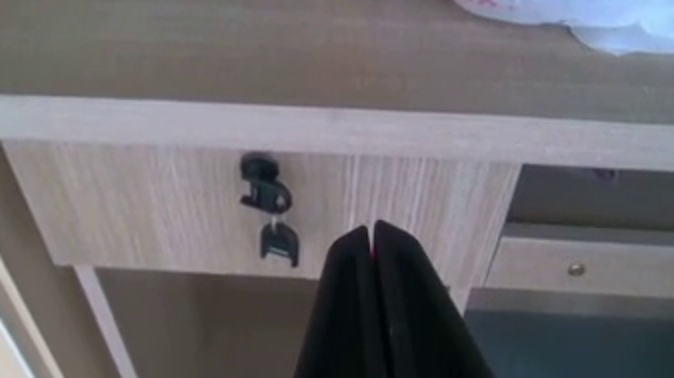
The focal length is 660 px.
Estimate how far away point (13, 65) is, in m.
0.349
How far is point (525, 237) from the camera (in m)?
0.412
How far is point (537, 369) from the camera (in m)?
1.089
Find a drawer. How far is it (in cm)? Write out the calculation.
Pixel: (135, 205)
Edge pixels: (28, 202), (501, 224)
Apparent span = sqrt((501 - 28)^2 + (224 - 202)^2) = 474 px
True span ≈ 29.0 cm
Distance = focal length * true span / apparent span = 660 * 29.0 / 474 = 40.4 cm
